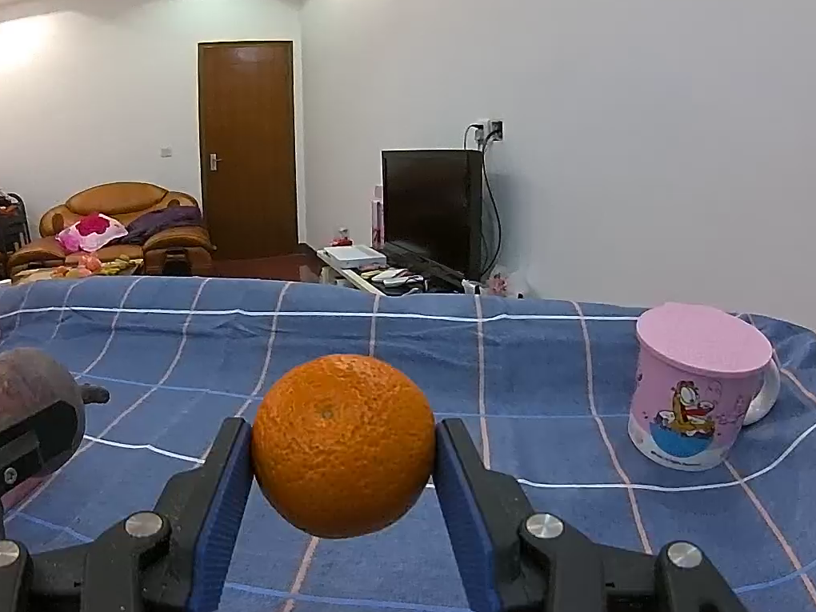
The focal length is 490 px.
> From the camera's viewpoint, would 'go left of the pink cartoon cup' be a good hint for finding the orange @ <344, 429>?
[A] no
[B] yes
B
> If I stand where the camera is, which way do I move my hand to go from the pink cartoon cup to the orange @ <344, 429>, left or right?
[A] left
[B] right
A
